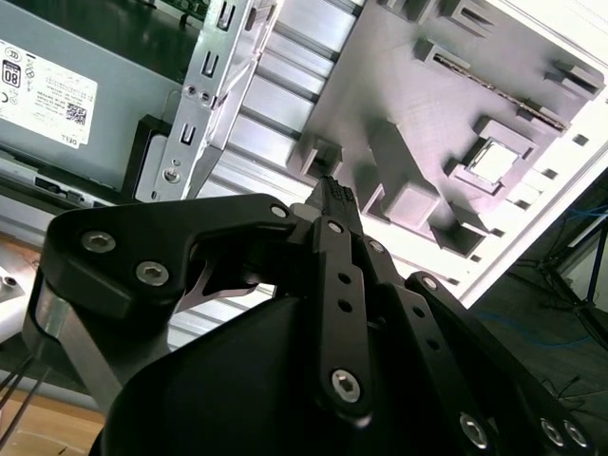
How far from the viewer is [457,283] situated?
0.462 m

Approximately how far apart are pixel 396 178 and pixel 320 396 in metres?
0.213

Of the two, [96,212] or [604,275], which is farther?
[604,275]

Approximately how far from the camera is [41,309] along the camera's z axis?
7.9 cm

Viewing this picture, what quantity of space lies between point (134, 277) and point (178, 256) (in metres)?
0.012

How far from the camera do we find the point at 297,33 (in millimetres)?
320

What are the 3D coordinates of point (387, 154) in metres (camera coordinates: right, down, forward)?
(0.069, -0.059, 0.310)

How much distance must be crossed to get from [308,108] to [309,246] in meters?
0.267

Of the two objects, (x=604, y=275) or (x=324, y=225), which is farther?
(x=604, y=275)

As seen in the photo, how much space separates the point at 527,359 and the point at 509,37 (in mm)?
1893

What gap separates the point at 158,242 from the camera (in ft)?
0.272

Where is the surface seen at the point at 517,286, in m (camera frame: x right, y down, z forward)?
(0.875, 0.247, 1.524)

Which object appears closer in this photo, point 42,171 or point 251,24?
point 251,24

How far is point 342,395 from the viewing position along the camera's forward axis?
2.47 inches

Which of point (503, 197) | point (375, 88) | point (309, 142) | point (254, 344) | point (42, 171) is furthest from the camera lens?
point (503, 197)

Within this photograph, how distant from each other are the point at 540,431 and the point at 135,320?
0.084 metres

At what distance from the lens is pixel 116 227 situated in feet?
0.268

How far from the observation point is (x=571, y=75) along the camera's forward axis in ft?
1.009

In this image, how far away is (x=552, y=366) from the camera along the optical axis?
180.7 cm

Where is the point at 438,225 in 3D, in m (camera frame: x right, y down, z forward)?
(0.148, 0.000, 0.411)

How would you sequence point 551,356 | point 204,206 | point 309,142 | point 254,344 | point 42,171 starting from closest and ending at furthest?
point 254,344 → point 204,206 → point 42,171 → point 309,142 → point 551,356

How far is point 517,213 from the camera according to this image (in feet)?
1.334

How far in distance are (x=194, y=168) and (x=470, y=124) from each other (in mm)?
268
